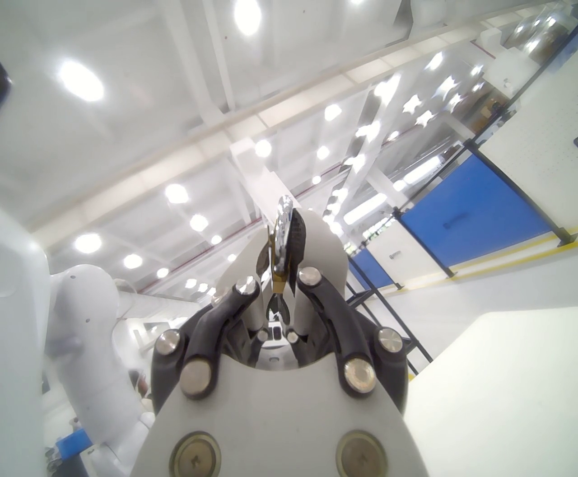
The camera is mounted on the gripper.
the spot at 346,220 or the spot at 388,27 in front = spot at 388,27
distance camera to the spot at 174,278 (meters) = 5.29
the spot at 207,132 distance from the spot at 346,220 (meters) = 4.53
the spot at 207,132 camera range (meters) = 3.04
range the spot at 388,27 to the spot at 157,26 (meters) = 3.55
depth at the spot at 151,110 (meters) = 2.67
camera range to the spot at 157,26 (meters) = 2.07
